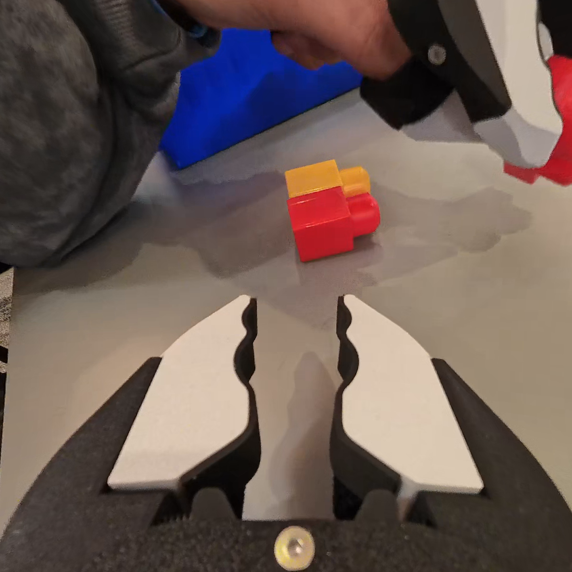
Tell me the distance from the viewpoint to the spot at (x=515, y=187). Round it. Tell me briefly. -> Close to 24 cm.
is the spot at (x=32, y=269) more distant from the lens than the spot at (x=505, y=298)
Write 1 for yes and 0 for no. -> 1
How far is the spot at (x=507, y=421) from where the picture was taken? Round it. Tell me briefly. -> Depth: 14 cm.
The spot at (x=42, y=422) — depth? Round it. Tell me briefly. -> Looks like 20 cm.
